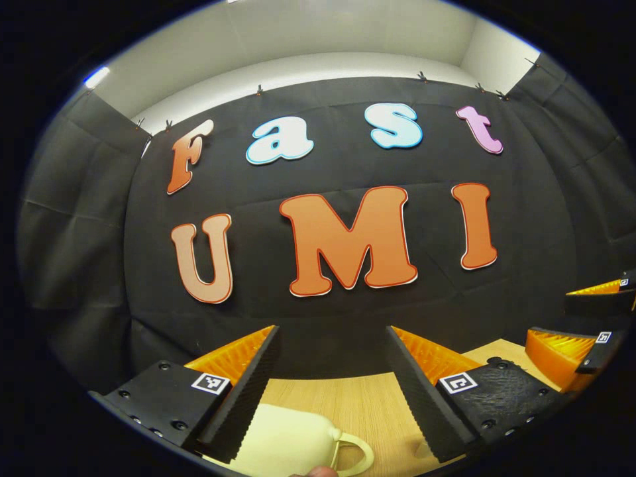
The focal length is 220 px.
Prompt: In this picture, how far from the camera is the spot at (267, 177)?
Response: approx. 61.3 centimetres

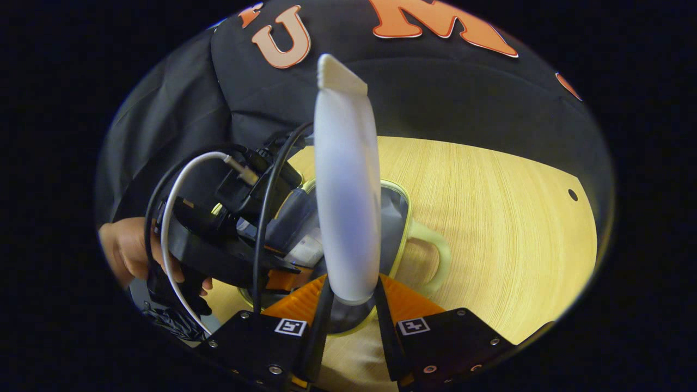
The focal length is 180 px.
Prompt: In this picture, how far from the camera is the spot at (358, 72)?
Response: approx. 36.0 centimetres

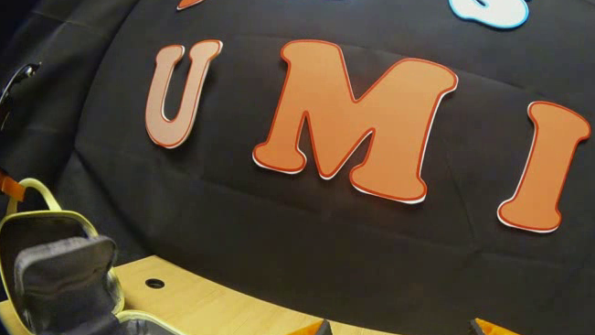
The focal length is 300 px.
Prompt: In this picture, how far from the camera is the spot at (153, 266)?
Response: approx. 75.9 centimetres

